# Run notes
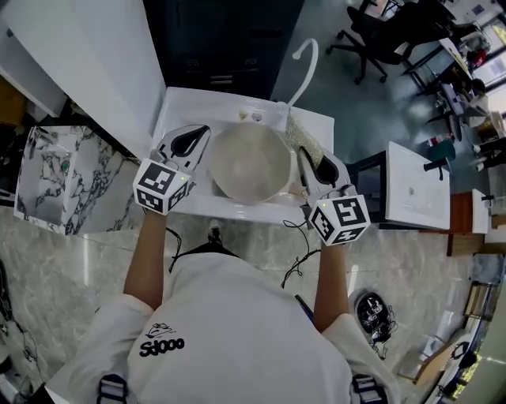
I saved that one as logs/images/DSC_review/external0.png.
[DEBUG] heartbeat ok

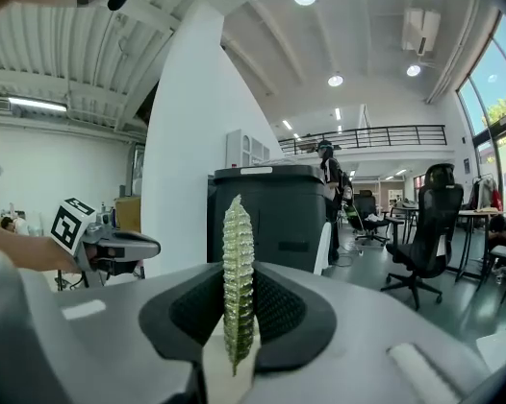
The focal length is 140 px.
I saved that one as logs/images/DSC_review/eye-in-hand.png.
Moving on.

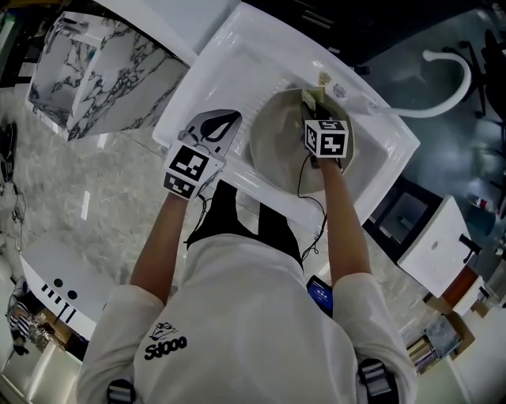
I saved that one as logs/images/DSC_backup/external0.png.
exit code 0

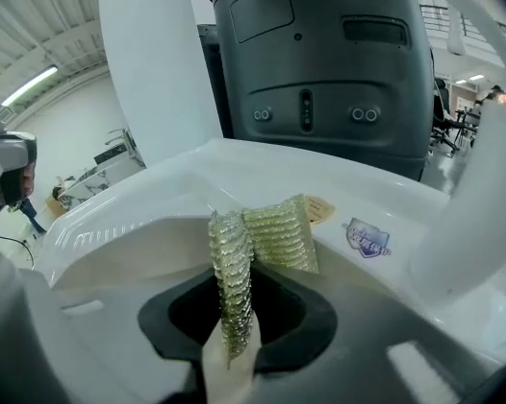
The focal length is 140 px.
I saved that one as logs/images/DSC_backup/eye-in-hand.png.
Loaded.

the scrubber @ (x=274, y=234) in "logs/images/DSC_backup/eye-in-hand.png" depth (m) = 0.105
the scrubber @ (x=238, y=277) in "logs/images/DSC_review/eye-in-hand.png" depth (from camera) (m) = 0.090
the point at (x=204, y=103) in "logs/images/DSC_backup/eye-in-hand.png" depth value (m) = 0.316
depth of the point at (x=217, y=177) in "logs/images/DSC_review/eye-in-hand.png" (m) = 0.594
